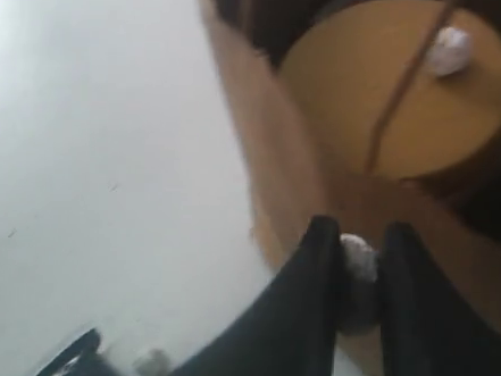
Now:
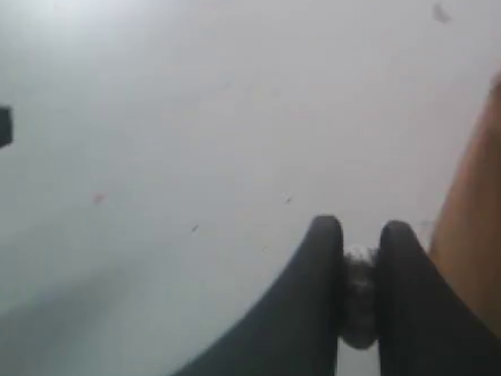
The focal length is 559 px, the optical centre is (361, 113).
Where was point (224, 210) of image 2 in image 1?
[39, 227]
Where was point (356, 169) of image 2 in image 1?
[179, 160]
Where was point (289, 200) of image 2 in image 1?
[110, 202]
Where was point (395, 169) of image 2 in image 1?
[220, 152]
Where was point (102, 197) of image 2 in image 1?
out of view
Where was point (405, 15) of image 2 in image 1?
hidden
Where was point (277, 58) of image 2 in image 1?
[89, 71]
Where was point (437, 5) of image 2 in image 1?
out of view
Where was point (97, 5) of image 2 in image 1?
out of view
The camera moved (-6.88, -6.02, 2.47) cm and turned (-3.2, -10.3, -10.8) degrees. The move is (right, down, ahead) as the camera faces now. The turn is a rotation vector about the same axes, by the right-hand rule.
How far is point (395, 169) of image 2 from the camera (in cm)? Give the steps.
Match in image 1: (220, 152)
Lens distortion: small
Corrected for the turn = (220, 152) rotated by (3.2, 10.3, 10.8) degrees = (321, 103)
Shift in x = 321 - 395 = -74 px
Pixels from centre = 321 - 361 = -40 px
Depth = (focal length · move right - pixels from centre · move ahead) / shift = (559 · (-6.88) - (-40) · 2.47) / (-74) = (-3845.92 - (-98.8)) / (-74) = -3747.12 / (-74) = 50.6 cm
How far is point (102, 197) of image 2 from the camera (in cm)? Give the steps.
Match in image 1: out of view, so can't triangulate
Depth by eye ≈ 49.5 cm
